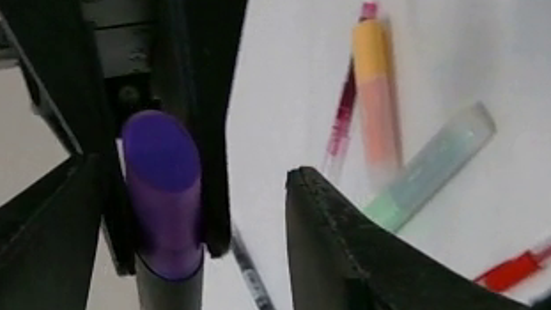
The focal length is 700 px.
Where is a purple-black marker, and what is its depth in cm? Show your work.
Position in the image: (160, 151)
Edges: (141, 255), (202, 249)
Size in the image = √((202 - 141)² + (255 - 249)²) = 61 px
Physical size ≈ 1.4 cm
Depth = focal length × physical size / size in the image = 700 × 1.4 / 61 = 16.1 cm
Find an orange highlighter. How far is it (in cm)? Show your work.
Position in the image: (369, 39)
Edges: (366, 22), (386, 185)
Size in the image = √((386 - 366)² + (185 - 22)²) = 164 px
Physical size ≈ 11.2 cm
Depth = focal length × physical size / size in the image = 700 × 11.2 / 164 = 47.8 cm
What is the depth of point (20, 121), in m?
0.74
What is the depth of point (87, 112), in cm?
16.2
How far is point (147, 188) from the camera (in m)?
0.15
